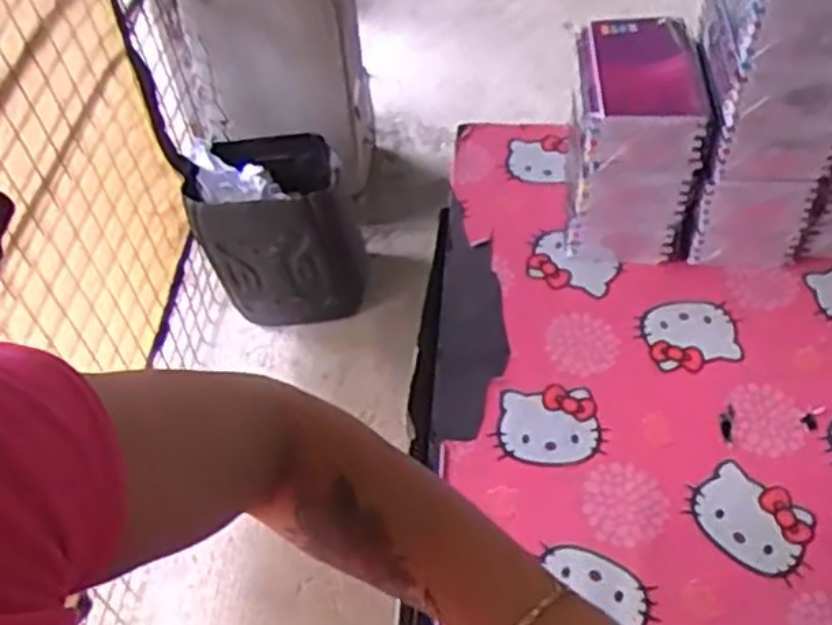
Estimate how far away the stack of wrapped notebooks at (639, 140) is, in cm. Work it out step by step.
Edge pixels: (648, 16), (633, 262)
Physical size: about 21.4 cm
Size in the image = sqrt((648 - 633)^2 + (262 - 16)^2) = 246 px
Focal length: about 880 px
Depth = focal length * physical size / size in the image = 880 * 21.4 / 246 = 76.6 cm
